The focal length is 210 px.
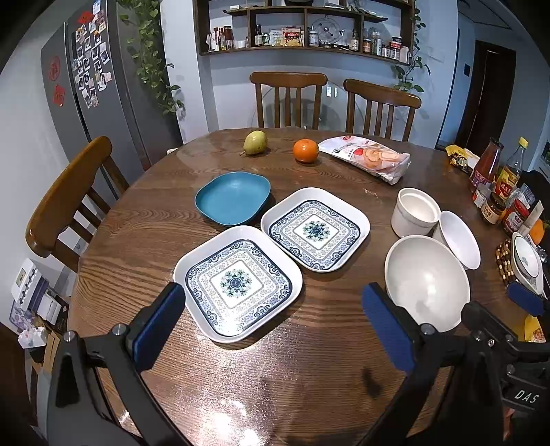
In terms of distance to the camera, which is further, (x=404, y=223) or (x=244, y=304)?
(x=404, y=223)

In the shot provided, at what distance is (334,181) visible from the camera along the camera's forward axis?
43.2 cm

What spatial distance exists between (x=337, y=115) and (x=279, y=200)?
1.229 metres

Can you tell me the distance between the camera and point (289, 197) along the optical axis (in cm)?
36.5

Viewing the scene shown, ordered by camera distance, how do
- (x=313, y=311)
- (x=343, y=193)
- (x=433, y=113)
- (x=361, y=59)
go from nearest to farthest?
(x=313, y=311) < (x=343, y=193) < (x=361, y=59) < (x=433, y=113)

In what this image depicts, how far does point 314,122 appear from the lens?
1.136 metres

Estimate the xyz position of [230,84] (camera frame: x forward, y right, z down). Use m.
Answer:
(1.194, -0.316, -0.967)

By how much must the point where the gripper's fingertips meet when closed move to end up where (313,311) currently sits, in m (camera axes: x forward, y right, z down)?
(0.116, 0.047, 0.075)

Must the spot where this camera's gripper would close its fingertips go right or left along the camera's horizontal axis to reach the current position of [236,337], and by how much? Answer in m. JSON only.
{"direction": "left", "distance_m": 0.046}

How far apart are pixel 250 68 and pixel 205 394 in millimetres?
1539

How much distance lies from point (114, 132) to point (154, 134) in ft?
0.915

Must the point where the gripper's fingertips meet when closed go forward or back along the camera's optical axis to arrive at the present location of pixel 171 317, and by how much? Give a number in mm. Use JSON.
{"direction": "back", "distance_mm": 42}

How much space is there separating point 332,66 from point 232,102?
729 mm

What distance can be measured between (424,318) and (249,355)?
23.2 centimetres

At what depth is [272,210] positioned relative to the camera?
1.131ft

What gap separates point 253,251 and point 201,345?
0.154 meters

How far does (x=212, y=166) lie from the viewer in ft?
1.601

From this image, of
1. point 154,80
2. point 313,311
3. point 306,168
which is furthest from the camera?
point 154,80

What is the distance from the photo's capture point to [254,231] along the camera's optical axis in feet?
1.032

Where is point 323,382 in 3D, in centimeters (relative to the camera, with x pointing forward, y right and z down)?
(18.3, 5.3, 17.7)

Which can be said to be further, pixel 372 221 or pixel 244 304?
pixel 372 221

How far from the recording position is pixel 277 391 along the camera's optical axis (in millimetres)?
179

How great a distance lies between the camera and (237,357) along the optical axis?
0.207 meters

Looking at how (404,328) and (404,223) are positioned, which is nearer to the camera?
(404,328)

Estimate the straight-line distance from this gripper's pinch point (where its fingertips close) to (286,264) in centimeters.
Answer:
15.7

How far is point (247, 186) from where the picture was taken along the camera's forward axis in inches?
15.95

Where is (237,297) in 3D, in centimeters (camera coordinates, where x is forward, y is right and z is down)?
(26.0, -5.1, 9.5)
